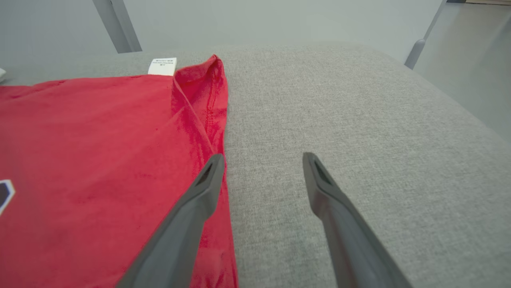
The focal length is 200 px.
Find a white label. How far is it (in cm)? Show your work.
Location: (162, 66)
Edges: (149, 65), (175, 67)
Apparent size = sqrt((175 - 149)**2 + (67 - 65)**2) = 26 px
True size ~ 3.0 cm
Depth = focal length * true size / apparent size = 200 * 3.0 / 26 = 23.1 cm
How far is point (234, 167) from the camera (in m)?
0.14
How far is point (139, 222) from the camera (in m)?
0.11
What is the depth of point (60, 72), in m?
0.24
